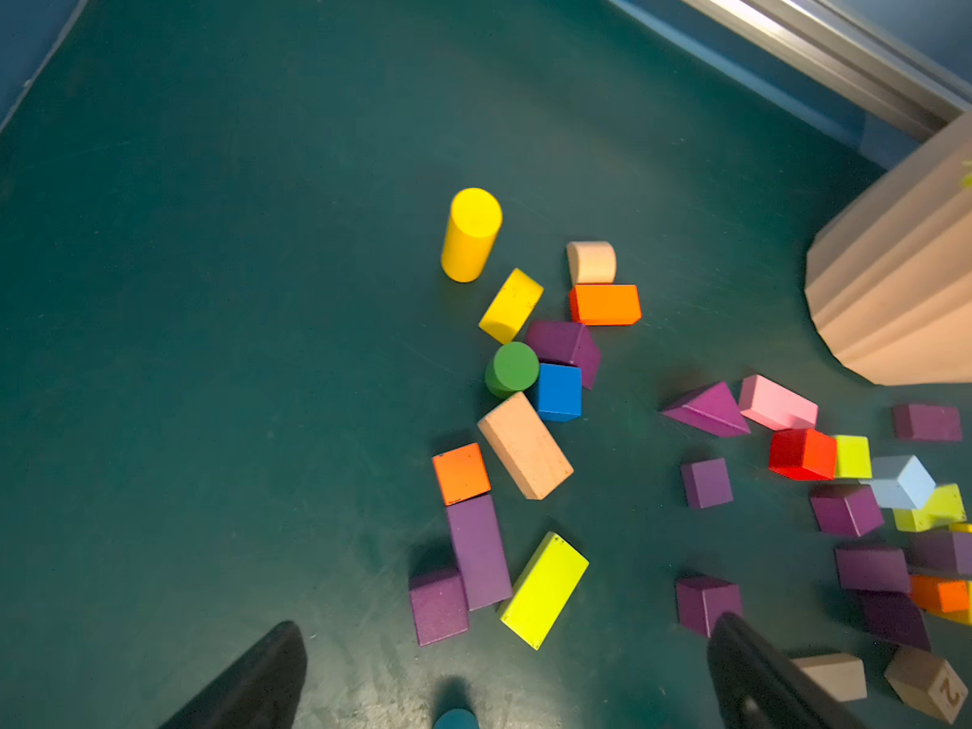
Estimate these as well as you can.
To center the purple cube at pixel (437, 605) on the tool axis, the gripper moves 3.6 centimetres to the left and 11.0 centimetres down.
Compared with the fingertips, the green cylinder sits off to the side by 0.5 centimetres to the right.
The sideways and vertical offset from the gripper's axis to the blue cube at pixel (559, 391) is 3.6 centimetres to the right and 2.8 centimetres down.
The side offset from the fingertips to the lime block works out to 2.5 centimetres to the right.
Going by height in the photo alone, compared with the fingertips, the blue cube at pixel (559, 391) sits higher.
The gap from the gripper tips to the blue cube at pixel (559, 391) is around 17.8 centimetres.
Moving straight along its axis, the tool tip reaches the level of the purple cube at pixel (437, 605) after 9.1 centimetres.
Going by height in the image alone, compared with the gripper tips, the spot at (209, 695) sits lower.
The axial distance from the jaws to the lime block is 11.4 centimetres.
